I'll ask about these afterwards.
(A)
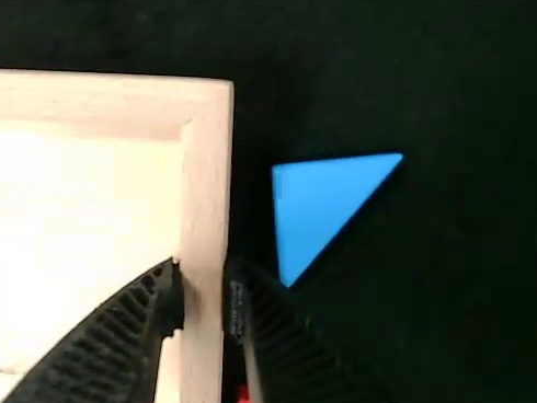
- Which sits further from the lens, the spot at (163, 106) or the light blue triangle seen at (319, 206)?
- The light blue triangle seen at (319, 206).
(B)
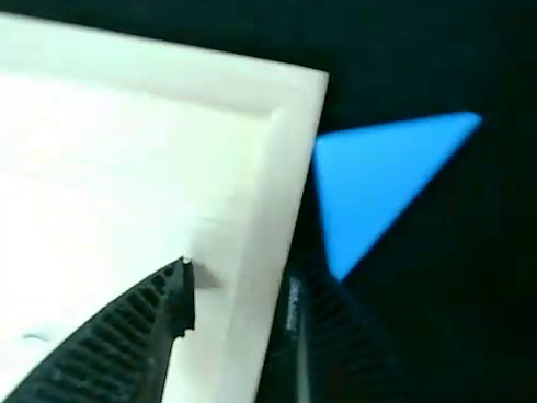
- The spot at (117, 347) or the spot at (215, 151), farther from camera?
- The spot at (215, 151).
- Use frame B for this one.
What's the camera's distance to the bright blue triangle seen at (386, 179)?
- Around 11.1 centimeters.
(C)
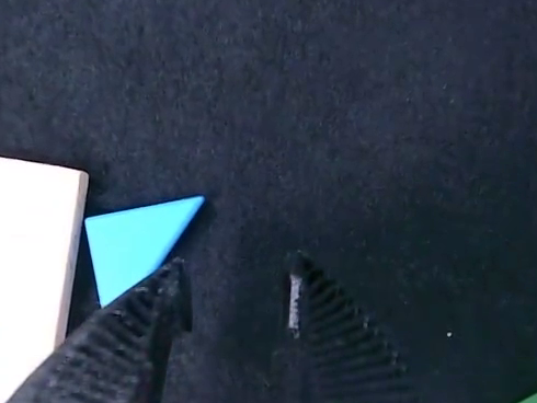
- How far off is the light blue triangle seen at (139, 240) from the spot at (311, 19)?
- Around 8.5 centimeters.
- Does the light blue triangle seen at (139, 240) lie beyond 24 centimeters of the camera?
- Nope.
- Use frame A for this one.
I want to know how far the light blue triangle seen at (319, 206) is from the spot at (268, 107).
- Around 3.1 centimeters.
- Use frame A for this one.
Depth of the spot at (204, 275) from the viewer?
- Around 12.6 centimeters.
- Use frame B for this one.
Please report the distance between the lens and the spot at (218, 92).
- Around 11.2 centimeters.
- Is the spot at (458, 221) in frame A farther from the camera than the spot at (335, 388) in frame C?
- Yep.
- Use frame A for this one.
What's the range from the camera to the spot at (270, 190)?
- Around 14.2 centimeters.
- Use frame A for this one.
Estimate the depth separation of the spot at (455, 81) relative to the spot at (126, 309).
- Around 3.3 centimeters.
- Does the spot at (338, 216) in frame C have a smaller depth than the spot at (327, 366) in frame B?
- Nope.
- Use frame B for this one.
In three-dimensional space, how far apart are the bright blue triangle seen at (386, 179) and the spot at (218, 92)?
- Around 4.2 centimeters.
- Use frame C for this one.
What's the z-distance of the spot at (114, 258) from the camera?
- Around 13.9 centimeters.
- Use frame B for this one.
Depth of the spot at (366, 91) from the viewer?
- Around 11.5 centimeters.
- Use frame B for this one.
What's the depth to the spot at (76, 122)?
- Around 11.5 centimeters.
